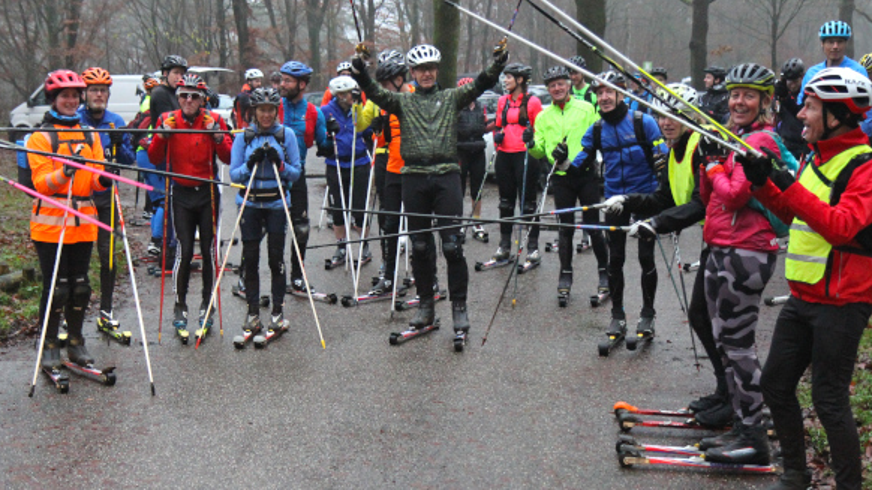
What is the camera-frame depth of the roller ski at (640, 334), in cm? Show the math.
Opposite edges: (653, 317), (631, 350)
Actual size parallel to the image plane ≈ 31.6 cm
Apparent size = sqrt((653 - 631)^2 + (350 - 317)^2) = 40 px
Focal length ≈ 900 px
Distance from the camera = focal length * actual size / apparent size = 900 * 31.6 / 40 = 711.0 cm
